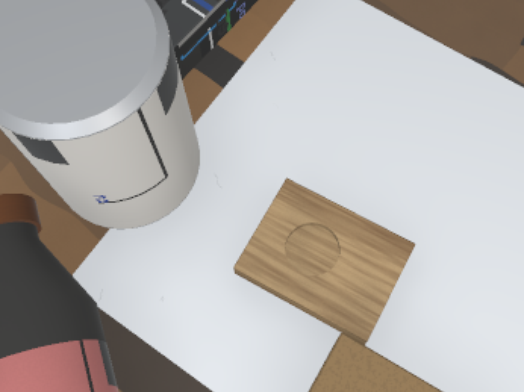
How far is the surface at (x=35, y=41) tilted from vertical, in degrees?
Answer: 90 deg
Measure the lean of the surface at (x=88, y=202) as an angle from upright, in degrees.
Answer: 0 deg
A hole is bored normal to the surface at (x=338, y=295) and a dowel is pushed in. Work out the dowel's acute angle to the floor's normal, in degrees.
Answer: 0 deg
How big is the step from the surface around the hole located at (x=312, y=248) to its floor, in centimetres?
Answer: 0.4 centimetres
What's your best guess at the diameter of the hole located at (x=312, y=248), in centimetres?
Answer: 2.6 centimetres
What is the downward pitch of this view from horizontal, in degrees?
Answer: 69 deg
